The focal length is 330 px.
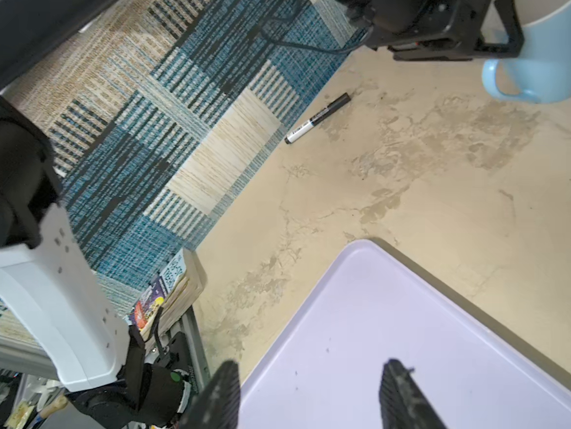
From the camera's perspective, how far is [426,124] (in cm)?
41.9

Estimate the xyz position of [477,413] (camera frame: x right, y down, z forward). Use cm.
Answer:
(14.5, 13.9, 24.6)

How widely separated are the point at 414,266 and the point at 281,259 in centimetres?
20.8

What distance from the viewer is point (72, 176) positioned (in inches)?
24.47

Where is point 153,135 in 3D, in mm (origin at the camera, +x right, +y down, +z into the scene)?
(-250, -144, 645)

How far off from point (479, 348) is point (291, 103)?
0.588 m

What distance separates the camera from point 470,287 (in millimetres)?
291

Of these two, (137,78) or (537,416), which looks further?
(137,78)

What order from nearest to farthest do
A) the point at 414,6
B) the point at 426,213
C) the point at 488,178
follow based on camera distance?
the point at 414,6, the point at 488,178, the point at 426,213

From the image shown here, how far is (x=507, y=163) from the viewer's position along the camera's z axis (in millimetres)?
319

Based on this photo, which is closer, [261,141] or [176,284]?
[176,284]

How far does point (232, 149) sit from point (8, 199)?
505 millimetres

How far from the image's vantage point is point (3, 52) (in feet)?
0.595

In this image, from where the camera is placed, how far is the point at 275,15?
0.641 m

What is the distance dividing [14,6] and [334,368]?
0.354m

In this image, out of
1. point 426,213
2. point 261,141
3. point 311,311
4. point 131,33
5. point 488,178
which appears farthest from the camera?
point 261,141

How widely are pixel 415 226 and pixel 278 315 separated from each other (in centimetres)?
20.5

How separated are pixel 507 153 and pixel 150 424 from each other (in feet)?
1.695

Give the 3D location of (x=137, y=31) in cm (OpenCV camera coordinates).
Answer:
(-25.0, -29.4, 56.8)

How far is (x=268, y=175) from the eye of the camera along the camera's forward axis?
0.635 metres

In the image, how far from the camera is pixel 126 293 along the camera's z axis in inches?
29.75

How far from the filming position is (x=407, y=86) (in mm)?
480

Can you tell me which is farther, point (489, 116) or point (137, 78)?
point (137, 78)
